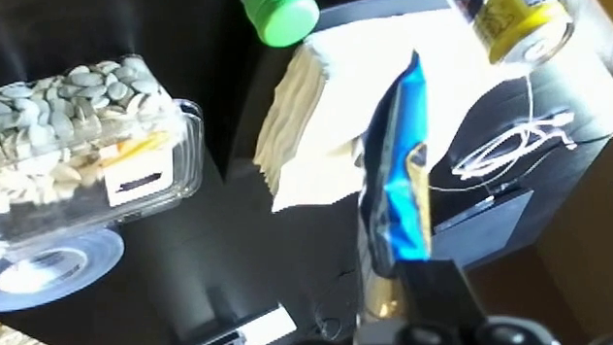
Q1. What distance separates the point at 473,121 from the camera? Use centimetres. A rough figure will do. Leave out the unit.
A1. 97

Q2. What distance is the point at 506,237 from the camera at? Use centimetres. A rough figure will do. Leave out the unit.
A2. 164

Q3. the point at 466,204 vs the point at 609,180, which is further away
A3. point at 609,180

